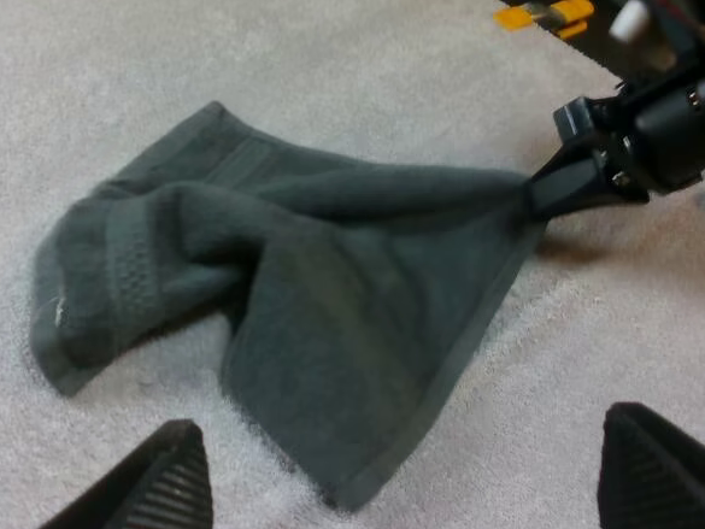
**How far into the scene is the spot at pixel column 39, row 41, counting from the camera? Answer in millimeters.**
About 569 millimeters

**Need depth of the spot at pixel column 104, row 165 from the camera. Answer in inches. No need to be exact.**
About 20 inches

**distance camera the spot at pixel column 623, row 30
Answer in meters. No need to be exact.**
About 0.44 meters

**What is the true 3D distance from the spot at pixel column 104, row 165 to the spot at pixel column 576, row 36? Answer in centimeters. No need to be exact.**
About 56 centimeters

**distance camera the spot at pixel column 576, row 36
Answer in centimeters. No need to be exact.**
About 82 centimeters

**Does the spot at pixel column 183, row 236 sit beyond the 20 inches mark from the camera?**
No

